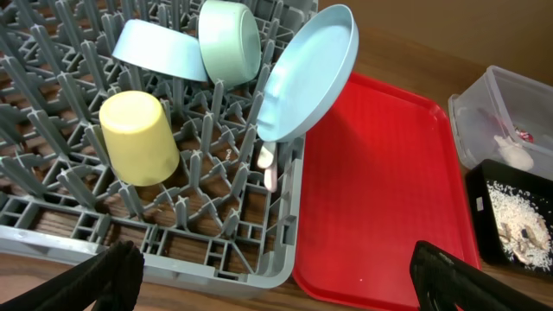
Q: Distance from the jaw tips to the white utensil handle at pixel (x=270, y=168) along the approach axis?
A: Around 9.5 inches
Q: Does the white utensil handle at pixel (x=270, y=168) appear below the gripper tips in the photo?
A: No
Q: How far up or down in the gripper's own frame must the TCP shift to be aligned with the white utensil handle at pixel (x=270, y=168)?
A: Down 3.9 inches
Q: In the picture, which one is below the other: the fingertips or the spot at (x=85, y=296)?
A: The spot at (x=85, y=296)
